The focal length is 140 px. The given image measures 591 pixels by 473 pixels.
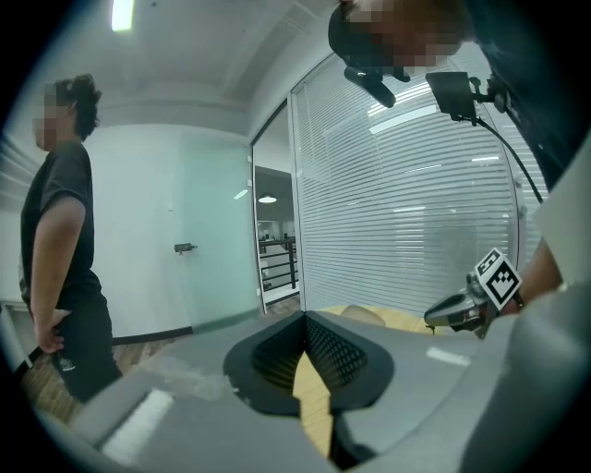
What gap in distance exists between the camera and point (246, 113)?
1553 mm

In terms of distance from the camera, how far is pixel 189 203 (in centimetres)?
121.4

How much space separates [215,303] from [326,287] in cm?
129.5

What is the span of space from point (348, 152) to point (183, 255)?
1.654 m

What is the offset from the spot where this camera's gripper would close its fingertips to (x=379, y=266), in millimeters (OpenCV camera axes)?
(364, 80, 482)

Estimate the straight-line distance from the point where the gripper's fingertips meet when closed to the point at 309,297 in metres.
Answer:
0.913

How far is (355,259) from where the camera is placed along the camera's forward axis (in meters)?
0.682

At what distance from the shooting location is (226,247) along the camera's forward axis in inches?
57.31

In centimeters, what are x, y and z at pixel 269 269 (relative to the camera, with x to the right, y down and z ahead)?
(-46.9, 49.2, 212.2)

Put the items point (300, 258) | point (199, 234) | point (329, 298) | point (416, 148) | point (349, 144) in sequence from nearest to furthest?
1. point (416, 148)
2. point (349, 144)
3. point (329, 298)
4. point (300, 258)
5. point (199, 234)

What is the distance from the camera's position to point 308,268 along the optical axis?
0.924m

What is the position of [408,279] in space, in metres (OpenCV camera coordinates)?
(0.465, 0.177, 0.491)

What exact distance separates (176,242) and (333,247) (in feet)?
4.834

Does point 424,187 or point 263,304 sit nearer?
point 424,187

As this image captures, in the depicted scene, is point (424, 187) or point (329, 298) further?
point (329, 298)

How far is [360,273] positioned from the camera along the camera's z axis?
0.662 metres

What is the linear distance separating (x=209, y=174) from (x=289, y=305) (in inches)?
80.42

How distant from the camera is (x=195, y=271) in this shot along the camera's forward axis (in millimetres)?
1240

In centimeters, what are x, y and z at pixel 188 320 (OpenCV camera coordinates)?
(-119.7, 89.4, 114.7)

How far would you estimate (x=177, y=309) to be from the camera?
3.596 feet

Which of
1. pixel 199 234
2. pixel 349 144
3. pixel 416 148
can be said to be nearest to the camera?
pixel 416 148

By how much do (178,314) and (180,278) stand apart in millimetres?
410

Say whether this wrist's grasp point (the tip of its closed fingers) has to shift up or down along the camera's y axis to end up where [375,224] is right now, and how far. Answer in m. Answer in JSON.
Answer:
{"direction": "up", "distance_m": 0.118}

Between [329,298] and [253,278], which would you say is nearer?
[329,298]

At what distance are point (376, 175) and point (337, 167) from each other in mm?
228

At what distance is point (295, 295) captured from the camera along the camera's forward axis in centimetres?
223.3

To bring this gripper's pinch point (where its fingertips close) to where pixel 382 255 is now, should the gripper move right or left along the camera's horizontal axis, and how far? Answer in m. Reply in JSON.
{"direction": "right", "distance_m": 0.372}
